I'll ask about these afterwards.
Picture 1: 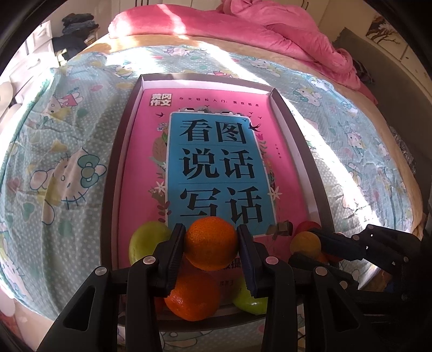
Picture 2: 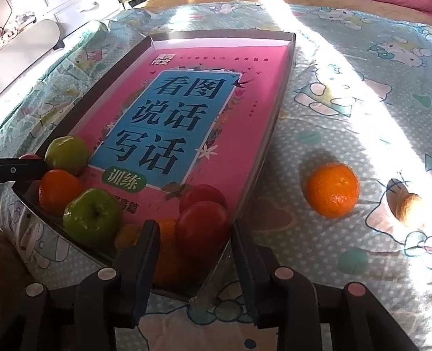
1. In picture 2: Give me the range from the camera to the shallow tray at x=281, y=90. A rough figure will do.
209 mm
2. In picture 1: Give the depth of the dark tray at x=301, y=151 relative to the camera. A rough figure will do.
198 mm
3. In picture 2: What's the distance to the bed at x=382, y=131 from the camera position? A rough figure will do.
197 mm
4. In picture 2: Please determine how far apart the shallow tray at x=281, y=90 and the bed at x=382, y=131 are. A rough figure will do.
108 mm
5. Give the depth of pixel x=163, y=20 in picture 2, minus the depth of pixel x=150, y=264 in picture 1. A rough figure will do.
394 mm
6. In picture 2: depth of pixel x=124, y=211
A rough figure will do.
190 mm
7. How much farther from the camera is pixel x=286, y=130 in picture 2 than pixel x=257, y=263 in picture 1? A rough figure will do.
141 mm
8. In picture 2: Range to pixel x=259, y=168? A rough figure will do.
161 mm
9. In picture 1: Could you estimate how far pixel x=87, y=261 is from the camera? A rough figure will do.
113 mm
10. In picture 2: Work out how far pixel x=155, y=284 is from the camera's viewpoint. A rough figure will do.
127 mm
